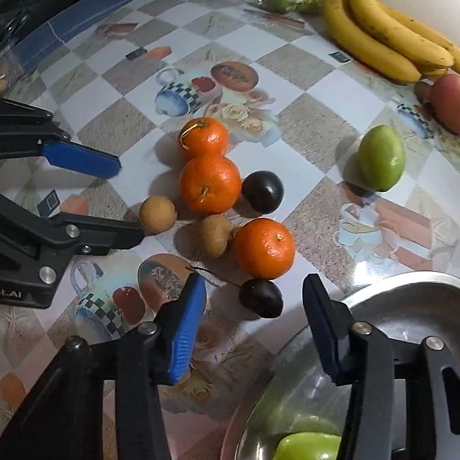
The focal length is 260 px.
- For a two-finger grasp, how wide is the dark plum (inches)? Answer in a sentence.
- I'd put it at 1.1 inches.
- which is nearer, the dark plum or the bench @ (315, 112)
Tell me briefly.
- Closer: the dark plum
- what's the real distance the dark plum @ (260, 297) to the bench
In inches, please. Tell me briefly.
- Roughly 6.6 inches.
